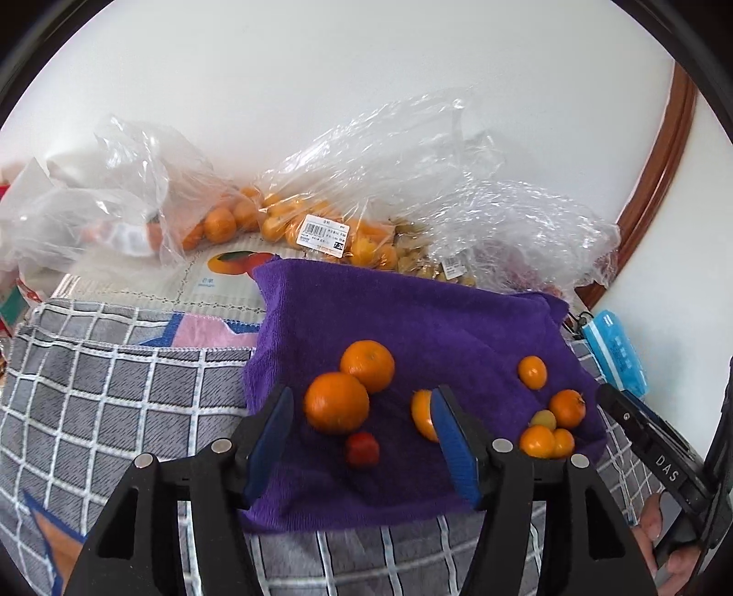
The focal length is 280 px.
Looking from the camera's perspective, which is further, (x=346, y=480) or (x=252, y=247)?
(x=252, y=247)

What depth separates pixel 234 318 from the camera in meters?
0.23

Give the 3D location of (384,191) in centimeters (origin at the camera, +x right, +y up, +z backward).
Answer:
(2.6, 14.7, -30.4)

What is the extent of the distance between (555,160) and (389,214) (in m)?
0.33

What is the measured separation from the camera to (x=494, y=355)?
268 millimetres

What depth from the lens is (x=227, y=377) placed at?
184 mm

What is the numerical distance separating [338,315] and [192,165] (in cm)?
18.7

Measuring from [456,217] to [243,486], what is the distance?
33.0cm

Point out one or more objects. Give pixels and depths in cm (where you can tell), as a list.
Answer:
- purple towel (435, 321): 28.4 cm
- small red fruit (362, 449): 16.0 cm
- large orange (336, 402): 15.7 cm
- blue tissue pack (618, 353)

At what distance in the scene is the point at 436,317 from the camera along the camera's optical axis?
286 millimetres

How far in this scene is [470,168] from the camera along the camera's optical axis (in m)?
0.31

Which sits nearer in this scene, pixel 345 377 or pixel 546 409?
pixel 345 377

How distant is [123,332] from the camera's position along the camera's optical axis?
17.6 centimetres

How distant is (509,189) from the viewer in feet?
0.88

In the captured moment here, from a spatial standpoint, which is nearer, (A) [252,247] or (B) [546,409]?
(B) [546,409]

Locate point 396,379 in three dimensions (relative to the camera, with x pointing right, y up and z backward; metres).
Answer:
(0.028, -0.049, -0.225)

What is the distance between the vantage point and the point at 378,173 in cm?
29.2

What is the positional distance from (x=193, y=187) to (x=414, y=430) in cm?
26.2
